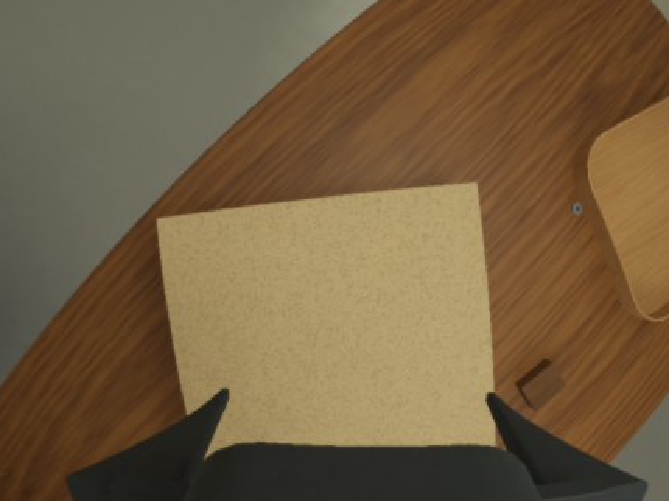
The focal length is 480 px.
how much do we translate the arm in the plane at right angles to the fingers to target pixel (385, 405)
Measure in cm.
right: 2.4 and down: 11.5
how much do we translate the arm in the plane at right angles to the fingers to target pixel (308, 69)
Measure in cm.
left: 4.2 and up: 14.7
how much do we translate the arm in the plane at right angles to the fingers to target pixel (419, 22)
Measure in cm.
right: 6.1 and up: 19.7
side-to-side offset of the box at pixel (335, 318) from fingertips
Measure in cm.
left: 1.4
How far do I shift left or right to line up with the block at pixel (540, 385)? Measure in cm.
right: 18.0
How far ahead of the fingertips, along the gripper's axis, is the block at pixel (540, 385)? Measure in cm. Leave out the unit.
24.4
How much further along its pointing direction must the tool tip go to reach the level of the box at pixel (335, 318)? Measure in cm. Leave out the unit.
18.9
